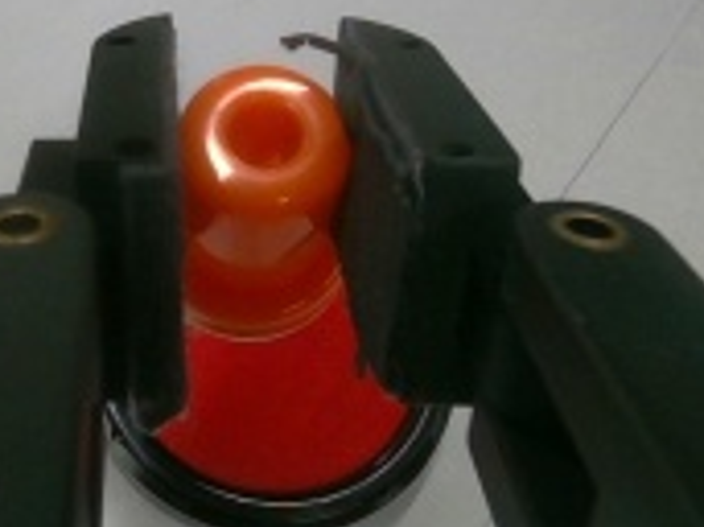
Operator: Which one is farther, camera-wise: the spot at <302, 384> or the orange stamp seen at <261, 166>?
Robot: Between the spot at <302, 384> and the orange stamp seen at <261, 166>, the object deeper in the scene is the spot at <302, 384>.
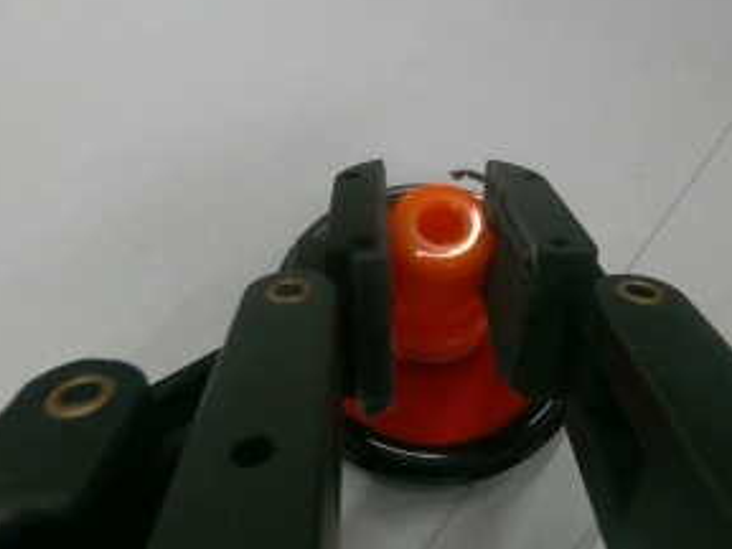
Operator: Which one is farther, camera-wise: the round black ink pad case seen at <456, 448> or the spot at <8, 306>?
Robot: Between the round black ink pad case seen at <456, 448> and the spot at <8, 306>, the object deeper in the scene is the spot at <8, 306>.
